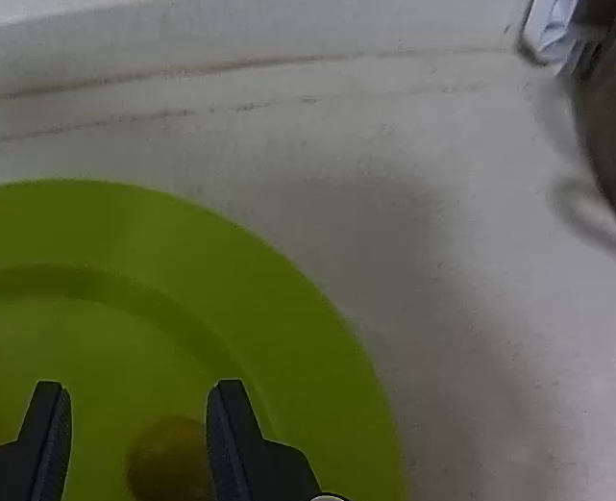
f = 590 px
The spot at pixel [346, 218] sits 23.5cm from the camera.
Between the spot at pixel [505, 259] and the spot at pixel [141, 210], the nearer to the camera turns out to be the spot at pixel [141, 210].
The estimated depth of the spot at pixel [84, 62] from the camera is 25.1cm.
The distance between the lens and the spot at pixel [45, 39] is 23.4cm.
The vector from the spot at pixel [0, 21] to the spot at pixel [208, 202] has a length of 12.3cm.
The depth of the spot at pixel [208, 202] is 23.1cm.
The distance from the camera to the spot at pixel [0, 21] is 22.0cm.
